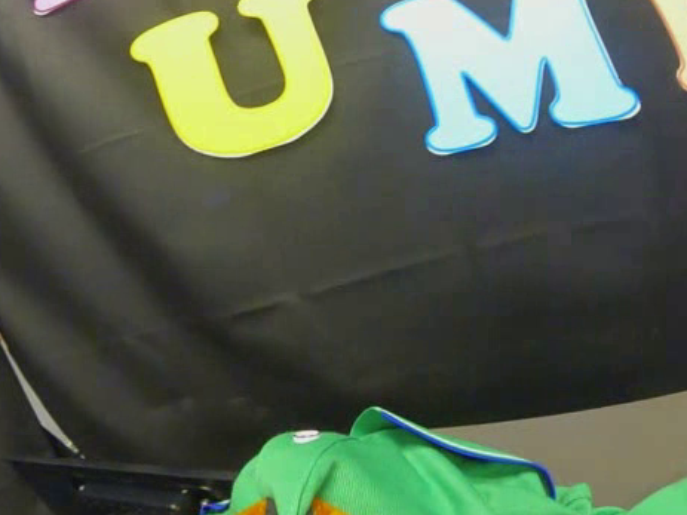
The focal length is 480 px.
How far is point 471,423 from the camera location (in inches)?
31.32

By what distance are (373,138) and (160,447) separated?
0.74 metres

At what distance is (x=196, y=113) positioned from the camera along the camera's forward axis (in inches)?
27.75

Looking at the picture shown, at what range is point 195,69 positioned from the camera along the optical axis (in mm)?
683

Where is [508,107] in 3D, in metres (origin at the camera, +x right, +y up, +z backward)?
(0.253, 0.263, -0.665)

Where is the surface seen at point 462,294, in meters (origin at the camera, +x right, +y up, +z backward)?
(0.192, -0.066, -0.752)

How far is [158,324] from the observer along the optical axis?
2.493ft

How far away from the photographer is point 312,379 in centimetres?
79.0

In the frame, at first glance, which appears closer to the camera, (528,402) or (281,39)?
(281,39)

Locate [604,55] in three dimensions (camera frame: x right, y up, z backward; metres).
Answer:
(0.416, 0.367, -0.600)

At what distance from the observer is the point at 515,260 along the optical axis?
2.392 ft

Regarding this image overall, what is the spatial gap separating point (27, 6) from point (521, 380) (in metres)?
1.19

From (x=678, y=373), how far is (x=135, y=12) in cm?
122.6

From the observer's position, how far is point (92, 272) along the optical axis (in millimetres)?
730

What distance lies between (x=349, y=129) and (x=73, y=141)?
45.5 centimetres

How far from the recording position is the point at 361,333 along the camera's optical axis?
77.4cm

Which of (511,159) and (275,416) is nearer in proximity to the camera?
(511,159)

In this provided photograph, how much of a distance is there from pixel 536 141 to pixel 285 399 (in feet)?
2.11

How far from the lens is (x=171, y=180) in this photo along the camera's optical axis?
724 mm

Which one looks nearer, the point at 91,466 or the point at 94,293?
the point at 91,466

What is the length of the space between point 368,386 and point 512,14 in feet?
2.43
